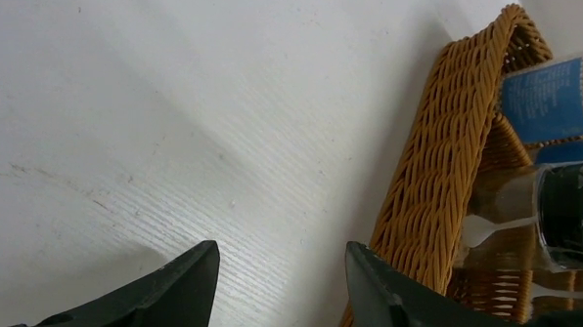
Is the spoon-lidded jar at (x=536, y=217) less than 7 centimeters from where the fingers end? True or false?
false

